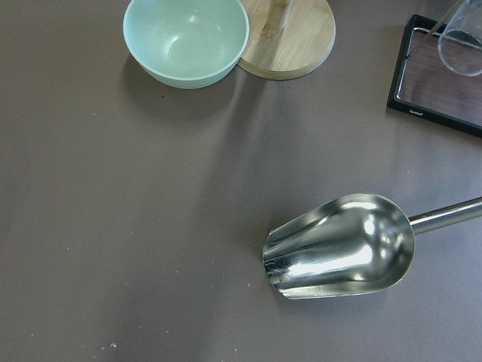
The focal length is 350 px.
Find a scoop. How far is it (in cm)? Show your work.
Pixel: (350, 246)
Edges: (369, 194), (377, 290)
Span in the image = √((377 - 369)² + (290 - 194)²) = 96 px
Real span ≈ 9.5 cm
Distance from the camera = focal length · real span / span in the image = 350 · 9.5 / 96 = 34.6 cm
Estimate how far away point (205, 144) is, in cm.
39.9
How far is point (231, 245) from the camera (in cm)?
37.2
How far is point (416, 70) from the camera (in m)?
0.437
